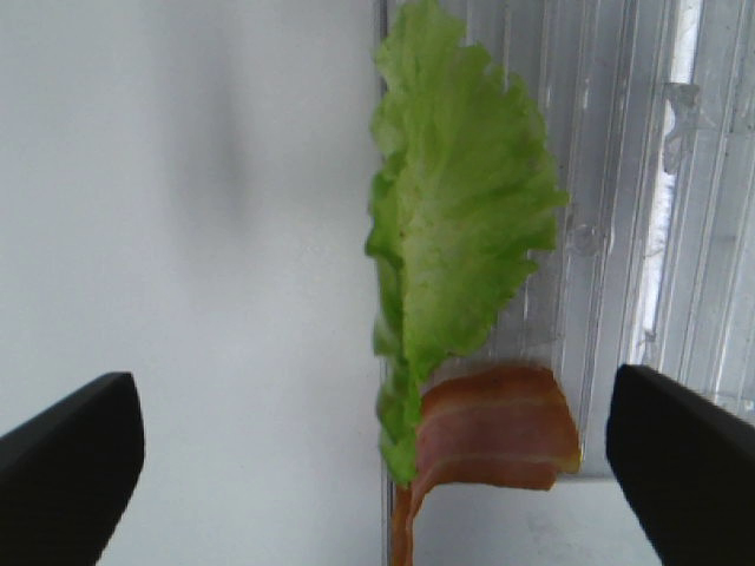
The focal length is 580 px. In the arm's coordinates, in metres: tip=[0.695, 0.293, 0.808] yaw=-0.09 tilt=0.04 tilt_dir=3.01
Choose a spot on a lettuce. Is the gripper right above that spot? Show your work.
Lettuce: at (460, 224)
Spot straight below the gripper: (380, 266)
Gap right in the picture ≈ 0.023 m
Gap up in the picture ≈ 0.020 m
Picture right, in the arm's axes = (cos(yaw), sin(yaw)) = (cos(-0.09), sin(-0.09)) = (0.996, -0.090)
Picture up, in the arm's axes = (-sin(yaw), cos(yaw)) = (0.090, 0.996)
Move = gap right · picture right + gap up · picture up = 0.023 · (0.996, -0.090) + 0.020 · (0.090, 0.996) = (0.025, 0.018) m
Target = tip + move = (0.695, 0.293) + (0.025, 0.018) = (0.720, 0.311) m
Length of the move = √(0.025² + 0.018²) = 0.031 m
Lined up (within 0.02 m)? 0.031 ≥ 0.02, so no
